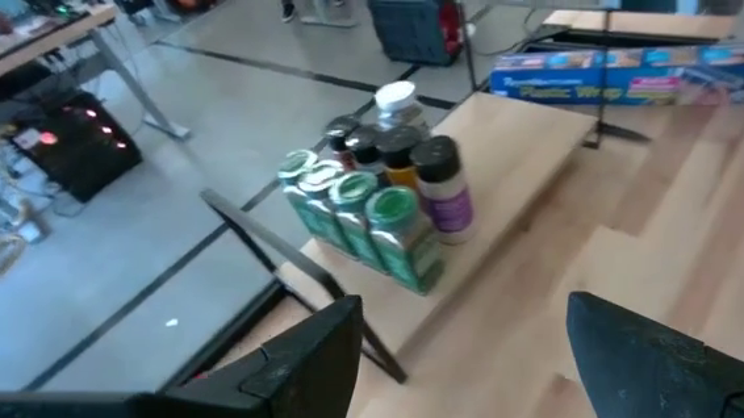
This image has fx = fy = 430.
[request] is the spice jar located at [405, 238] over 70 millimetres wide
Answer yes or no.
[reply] No.
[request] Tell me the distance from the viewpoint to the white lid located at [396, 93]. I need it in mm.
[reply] 492
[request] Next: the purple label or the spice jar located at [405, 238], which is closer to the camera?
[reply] spice jar
